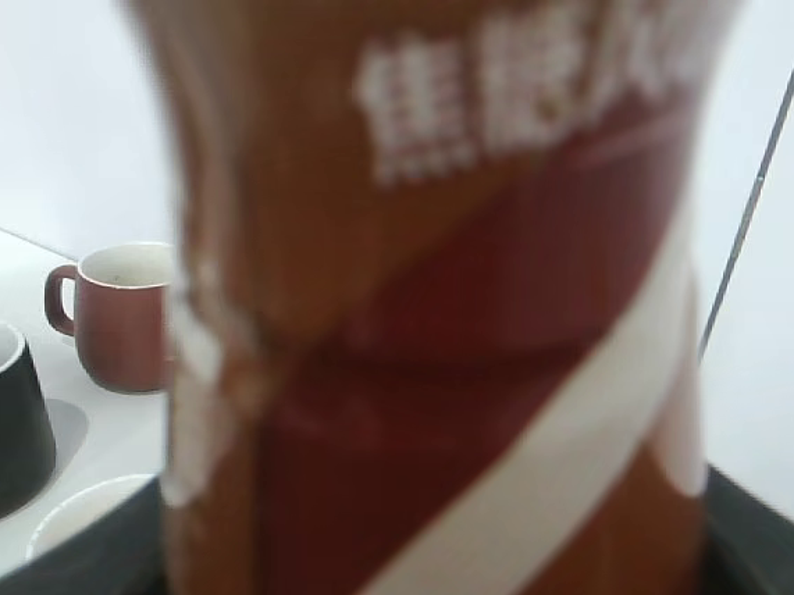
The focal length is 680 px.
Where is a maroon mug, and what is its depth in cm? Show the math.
Location: (117, 327)
Edges: (108, 249), (108, 388)
Size in the image = 388 - 249 = 139 px
Real size ≈ 9.3 cm
Depth = focal length × real size / size in the image = 680 × 9.3 / 139 = 45.5 cm
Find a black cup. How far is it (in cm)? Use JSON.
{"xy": [25, 438], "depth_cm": 36.6}
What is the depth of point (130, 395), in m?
0.46
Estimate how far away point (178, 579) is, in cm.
7.5
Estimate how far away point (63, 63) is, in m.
0.54
